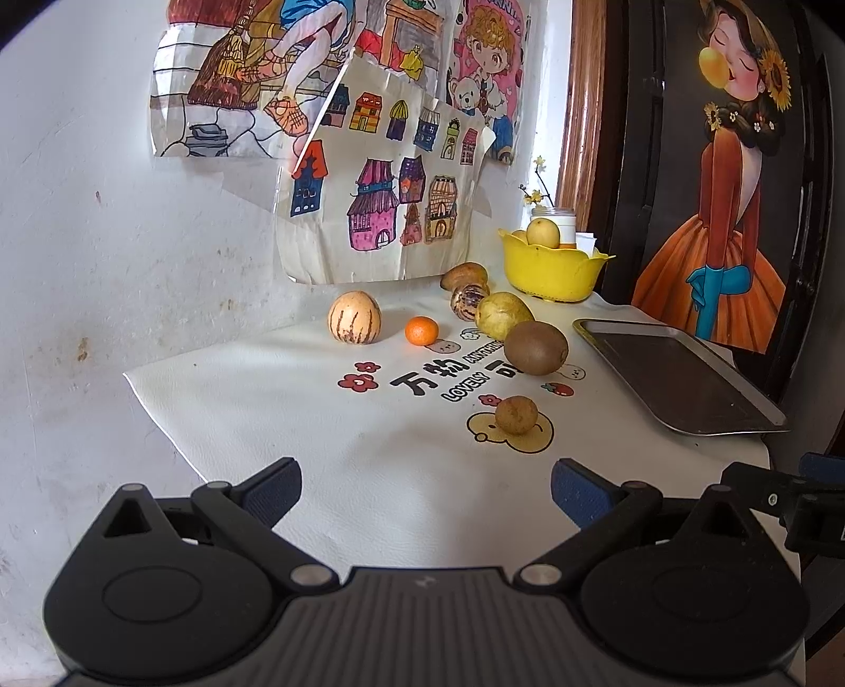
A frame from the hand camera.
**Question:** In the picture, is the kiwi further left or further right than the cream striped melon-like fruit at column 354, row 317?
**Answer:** right

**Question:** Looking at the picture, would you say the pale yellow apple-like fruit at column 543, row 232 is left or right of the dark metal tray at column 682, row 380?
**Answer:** left

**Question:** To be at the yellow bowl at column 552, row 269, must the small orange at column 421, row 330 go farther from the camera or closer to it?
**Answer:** farther

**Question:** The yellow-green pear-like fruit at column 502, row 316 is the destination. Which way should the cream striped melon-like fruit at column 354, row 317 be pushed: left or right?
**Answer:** right

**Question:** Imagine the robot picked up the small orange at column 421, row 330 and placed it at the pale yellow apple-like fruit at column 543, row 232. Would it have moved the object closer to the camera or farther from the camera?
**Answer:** farther

